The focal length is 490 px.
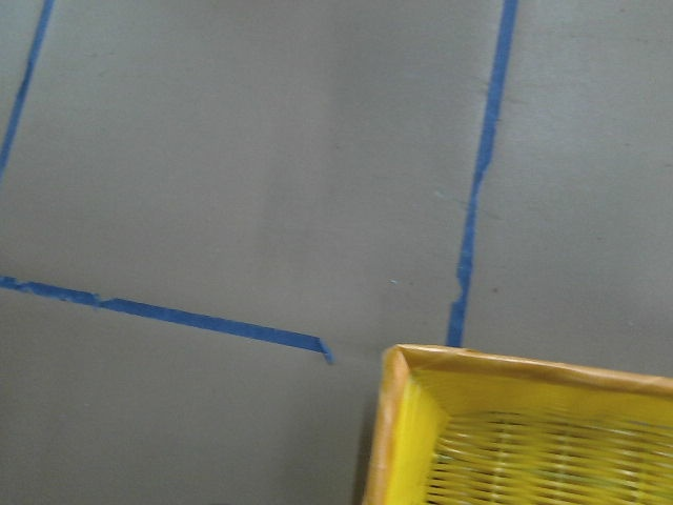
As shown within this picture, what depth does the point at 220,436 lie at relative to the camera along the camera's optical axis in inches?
13.53

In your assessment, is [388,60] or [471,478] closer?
[471,478]

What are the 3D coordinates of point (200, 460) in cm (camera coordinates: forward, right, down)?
(34.3, -9.7, 14.8)

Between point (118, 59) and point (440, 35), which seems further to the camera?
point (118, 59)

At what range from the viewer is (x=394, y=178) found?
0.35 m

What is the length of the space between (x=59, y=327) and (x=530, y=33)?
42.2 centimetres

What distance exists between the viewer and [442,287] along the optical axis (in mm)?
333

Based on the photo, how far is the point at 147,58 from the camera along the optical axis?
414 millimetres

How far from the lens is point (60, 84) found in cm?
42.6

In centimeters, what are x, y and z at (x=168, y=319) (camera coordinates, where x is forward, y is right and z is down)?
(36.7, -12.7, 5.2)

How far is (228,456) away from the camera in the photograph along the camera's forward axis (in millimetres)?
340

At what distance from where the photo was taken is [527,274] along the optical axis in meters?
0.32

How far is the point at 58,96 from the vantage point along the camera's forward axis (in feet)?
1.39

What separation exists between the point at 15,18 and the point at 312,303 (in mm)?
394

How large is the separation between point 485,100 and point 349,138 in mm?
102

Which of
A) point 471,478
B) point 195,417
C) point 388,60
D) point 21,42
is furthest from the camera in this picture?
point 21,42

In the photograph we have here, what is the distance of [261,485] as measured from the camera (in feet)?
1.09

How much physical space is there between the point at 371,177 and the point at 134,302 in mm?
205

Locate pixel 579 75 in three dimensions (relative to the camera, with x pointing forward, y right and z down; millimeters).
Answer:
(342, 171, -124)

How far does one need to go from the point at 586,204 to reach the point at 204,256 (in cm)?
27.4

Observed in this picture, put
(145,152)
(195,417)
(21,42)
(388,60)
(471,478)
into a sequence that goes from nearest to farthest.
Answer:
(471,478) < (195,417) < (388,60) < (145,152) < (21,42)

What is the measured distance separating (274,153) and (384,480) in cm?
24.1

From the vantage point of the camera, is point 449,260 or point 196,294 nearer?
point 449,260
